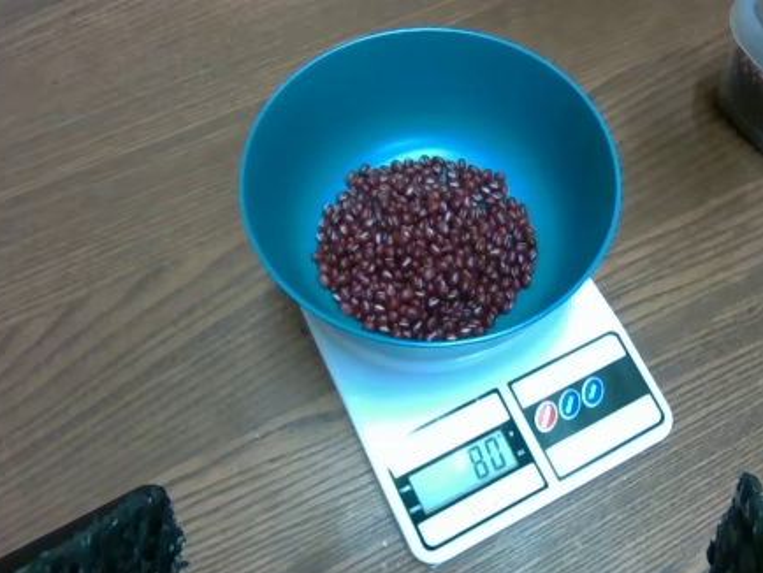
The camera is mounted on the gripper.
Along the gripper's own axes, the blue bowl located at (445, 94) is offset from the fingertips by 0.6 centimeters left, 4.6 centimeters up and 25.6 centimeters forward.
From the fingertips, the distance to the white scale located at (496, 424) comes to 19.7 centimeters.
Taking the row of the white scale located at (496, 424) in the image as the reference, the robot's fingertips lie below it.
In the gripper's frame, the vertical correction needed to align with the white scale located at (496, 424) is 10.4 centimeters down.
